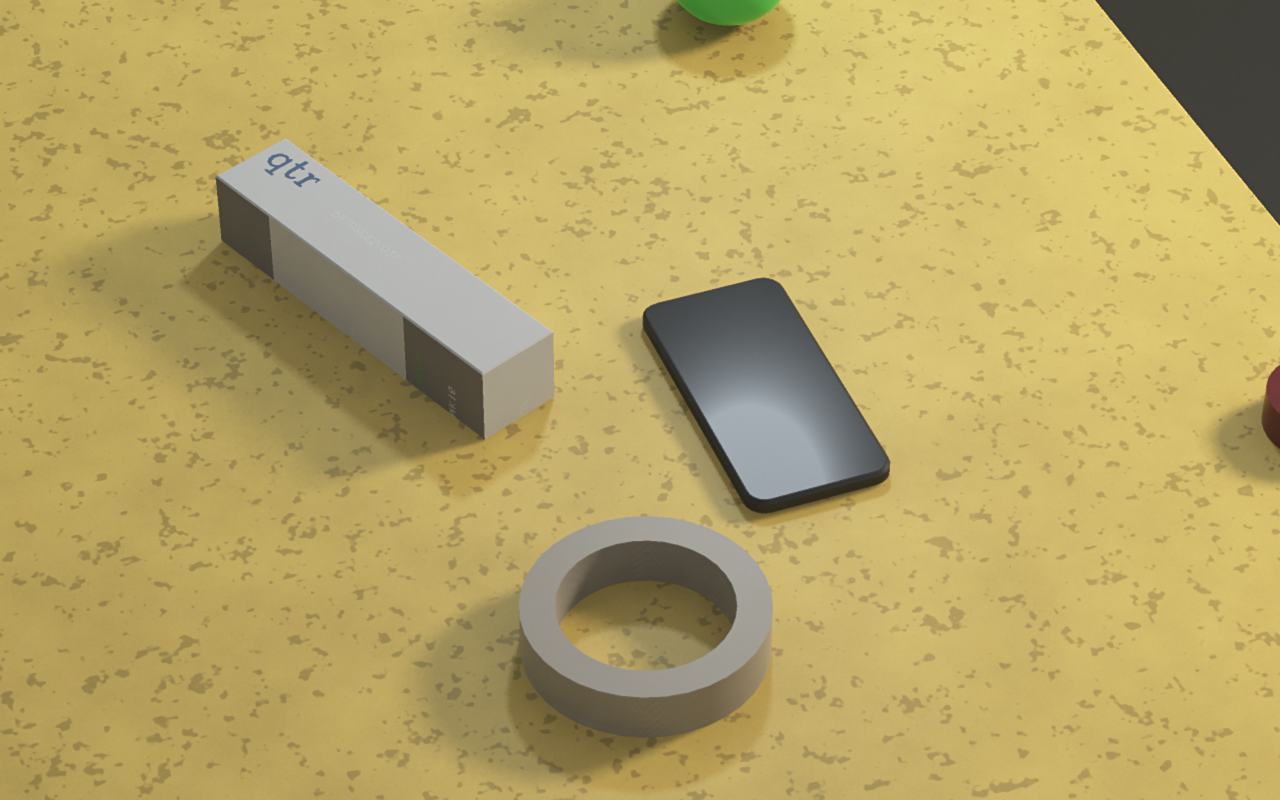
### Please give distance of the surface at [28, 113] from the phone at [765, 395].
41 cm

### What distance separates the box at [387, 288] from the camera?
173 cm

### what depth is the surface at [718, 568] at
162 cm

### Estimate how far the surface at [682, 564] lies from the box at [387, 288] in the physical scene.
20 cm

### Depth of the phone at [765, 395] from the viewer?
172 cm

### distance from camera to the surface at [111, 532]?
167 cm

